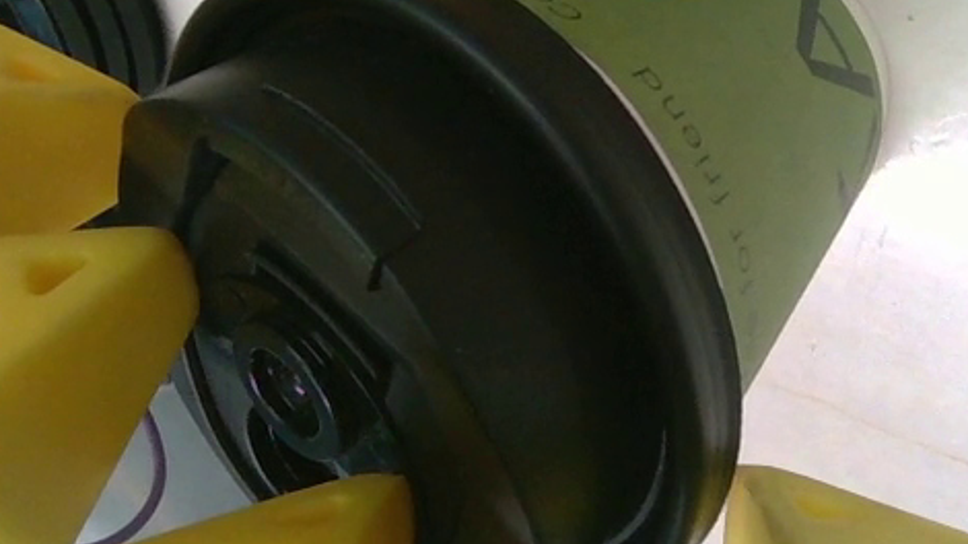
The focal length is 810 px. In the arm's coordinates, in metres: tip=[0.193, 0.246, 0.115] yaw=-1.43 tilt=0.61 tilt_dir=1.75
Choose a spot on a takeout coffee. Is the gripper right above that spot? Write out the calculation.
Takeout coffee: pixel (728, 114)
Going straight down, the gripper lands at: (569, 505)
Error right in the image ≈ 0.000 m
Error up in the image ≈ 0.037 m
Image right, in the arm's axes = (cos(yaw), sin(yaw)) = (cos(-1.43), sin(-1.43)) = (0.140, -0.990)
Image up, in the arm's axes = (-sin(yaw), cos(yaw)) = (0.990, 0.140)
Move = error right * image right + error up * image up = 0.000 * (0.140, -0.990) + 0.037 * (0.990, 0.140) = (0.037, 0.005) m
New position = tip + move = (0.193, 0.246) + (0.037, 0.005) = (0.230, 0.251) m
Distance to move = sqrt(0.037^2 + 0.005^2) = 0.037 m
Lined up (within 0.02 m)? 0.037 >= 0.02, so no
